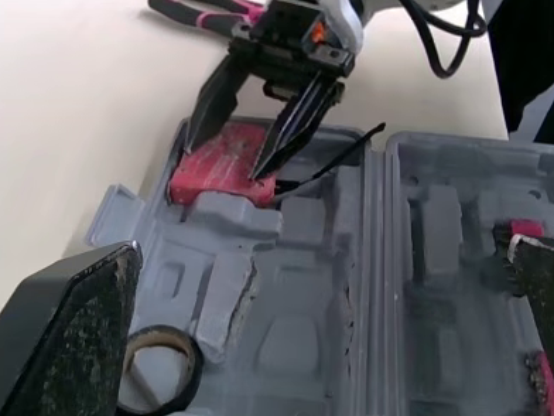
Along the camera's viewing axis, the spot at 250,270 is 10.4 inches out.
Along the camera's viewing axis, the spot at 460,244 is 10.9 inches out.
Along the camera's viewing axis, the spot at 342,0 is 11.0 inches out.
